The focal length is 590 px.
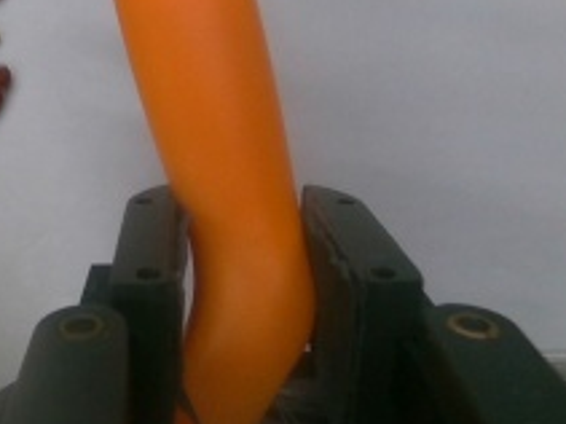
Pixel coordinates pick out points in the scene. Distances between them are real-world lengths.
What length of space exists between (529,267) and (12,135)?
134 mm

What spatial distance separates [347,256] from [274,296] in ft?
0.044

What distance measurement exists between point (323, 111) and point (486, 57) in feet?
0.153

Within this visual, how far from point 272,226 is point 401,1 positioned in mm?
111

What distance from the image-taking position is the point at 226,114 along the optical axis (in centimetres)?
7.9

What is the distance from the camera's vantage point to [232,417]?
0.086 metres

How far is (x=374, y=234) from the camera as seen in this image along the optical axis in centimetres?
9.0

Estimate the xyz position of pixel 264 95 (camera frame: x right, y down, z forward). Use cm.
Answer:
(-0.3, -1.6, 8.3)

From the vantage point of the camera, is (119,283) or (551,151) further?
(551,151)

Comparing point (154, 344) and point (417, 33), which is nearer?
point (154, 344)

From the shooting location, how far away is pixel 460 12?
0.563 ft

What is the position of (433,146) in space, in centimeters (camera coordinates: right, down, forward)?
(3.7, -1.7, 15.5)

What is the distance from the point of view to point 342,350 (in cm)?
8.1

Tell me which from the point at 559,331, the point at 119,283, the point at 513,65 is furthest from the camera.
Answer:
the point at 513,65

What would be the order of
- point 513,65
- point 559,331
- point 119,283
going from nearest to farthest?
point 119,283, point 559,331, point 513,65

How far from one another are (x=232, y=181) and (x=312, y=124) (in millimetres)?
78

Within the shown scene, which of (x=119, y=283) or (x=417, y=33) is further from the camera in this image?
(x=417, y=33)

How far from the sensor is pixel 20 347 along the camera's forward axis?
0.129 m

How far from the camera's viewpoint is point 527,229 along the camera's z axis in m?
0.147

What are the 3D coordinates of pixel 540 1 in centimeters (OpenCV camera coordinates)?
(7.0, -5.9, 17.3)

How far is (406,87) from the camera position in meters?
0.162

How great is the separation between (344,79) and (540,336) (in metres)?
0.078

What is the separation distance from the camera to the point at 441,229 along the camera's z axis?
14.6cm
